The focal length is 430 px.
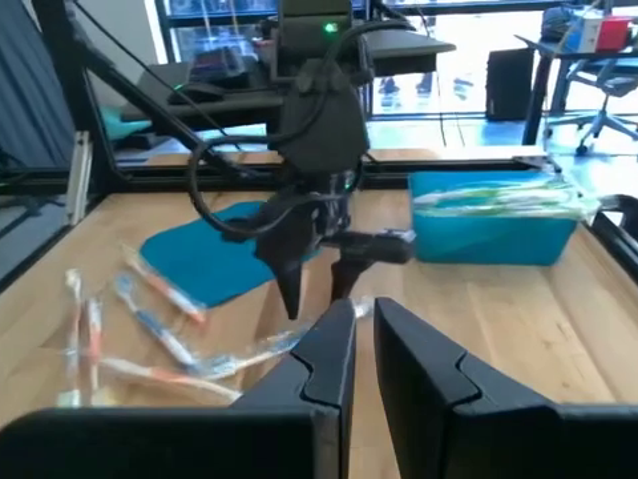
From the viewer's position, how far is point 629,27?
1828 millimetres

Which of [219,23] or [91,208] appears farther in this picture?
[219,23]

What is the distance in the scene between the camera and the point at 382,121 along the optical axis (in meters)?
3.577

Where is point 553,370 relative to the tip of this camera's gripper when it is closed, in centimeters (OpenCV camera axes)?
(19.2, 9.6, 26.0)

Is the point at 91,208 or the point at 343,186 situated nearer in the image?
the point at 343,186

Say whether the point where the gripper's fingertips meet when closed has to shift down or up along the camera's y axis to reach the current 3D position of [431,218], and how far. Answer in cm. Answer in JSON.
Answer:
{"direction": "up", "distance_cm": 4.2}

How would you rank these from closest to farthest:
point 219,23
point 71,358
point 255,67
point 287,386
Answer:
point 287,386, point 71,358, point 255,67, point 219,23

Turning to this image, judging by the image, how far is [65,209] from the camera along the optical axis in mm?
676

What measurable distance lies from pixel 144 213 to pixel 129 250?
11.0 centimetres

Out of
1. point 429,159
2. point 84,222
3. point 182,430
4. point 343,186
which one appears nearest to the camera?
point 182,430

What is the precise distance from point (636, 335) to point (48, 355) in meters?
0.559

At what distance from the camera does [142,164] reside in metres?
0.779

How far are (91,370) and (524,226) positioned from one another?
18.07 inches

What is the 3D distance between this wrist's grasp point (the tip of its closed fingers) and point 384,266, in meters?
0.409

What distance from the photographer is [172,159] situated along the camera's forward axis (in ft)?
2.682

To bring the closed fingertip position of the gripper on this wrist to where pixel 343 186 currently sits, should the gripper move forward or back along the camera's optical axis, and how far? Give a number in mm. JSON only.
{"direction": "forward", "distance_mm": 252}

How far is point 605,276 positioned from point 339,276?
1.038ft

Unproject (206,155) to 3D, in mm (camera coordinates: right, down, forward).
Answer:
(-180, -136, 696)

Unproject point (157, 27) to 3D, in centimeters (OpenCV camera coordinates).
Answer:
(-123.1, -161.7, 328.7)

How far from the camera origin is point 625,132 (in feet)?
9.555

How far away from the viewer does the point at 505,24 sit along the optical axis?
3112mm

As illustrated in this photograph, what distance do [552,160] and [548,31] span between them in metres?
1.911

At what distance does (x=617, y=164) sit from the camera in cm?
275.5

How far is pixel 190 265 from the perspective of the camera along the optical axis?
0.532m

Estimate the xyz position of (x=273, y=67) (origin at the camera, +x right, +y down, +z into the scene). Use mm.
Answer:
(-37, -141, 352)

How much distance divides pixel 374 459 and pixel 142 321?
0.270m

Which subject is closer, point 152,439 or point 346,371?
point 152,439
